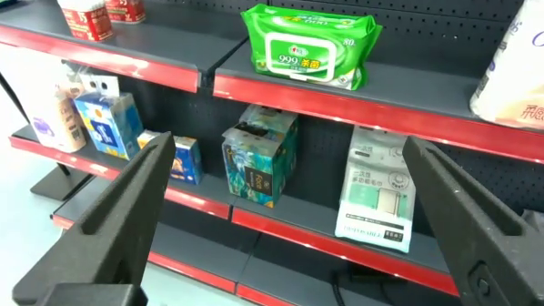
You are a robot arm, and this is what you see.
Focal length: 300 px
I want the one farther from the camera, point (212, 92) or point (156, 286). Answer: Point (156, 286).
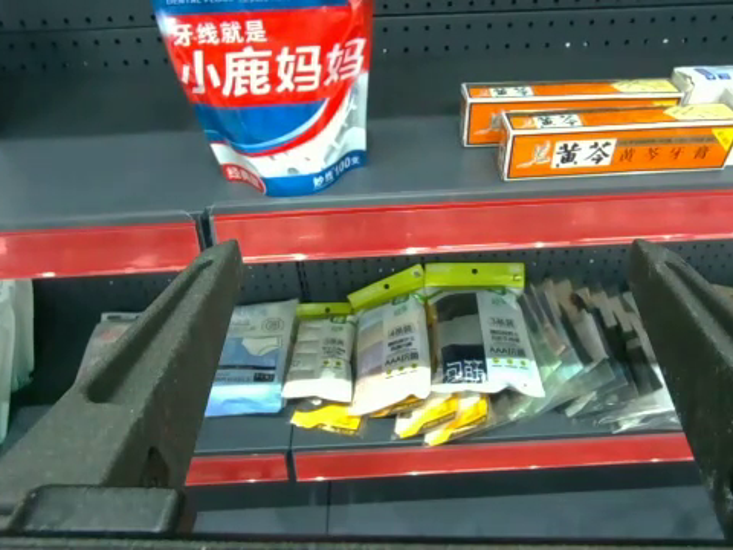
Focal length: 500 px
I want the one farther from the camera, point (283, 376) or point (533, 213). Answer: Point (283, 376).
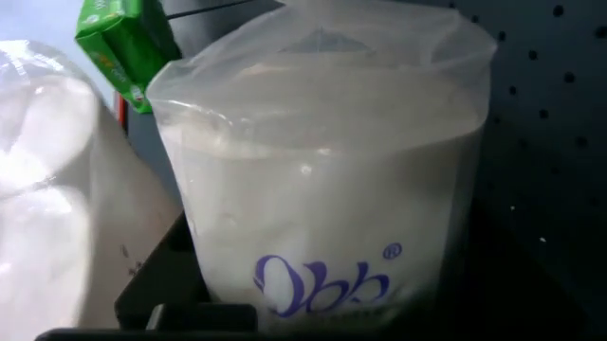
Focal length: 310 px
I want the one farther from the camera, point (528, 45) or point (109, 225). Answer: Point (528, 45).
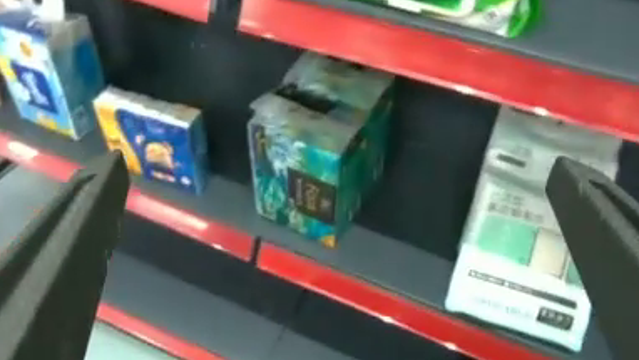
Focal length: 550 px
I want the one farther from the camera, point (340, 119) or point (188, 62). Answer: Point (188, 62).
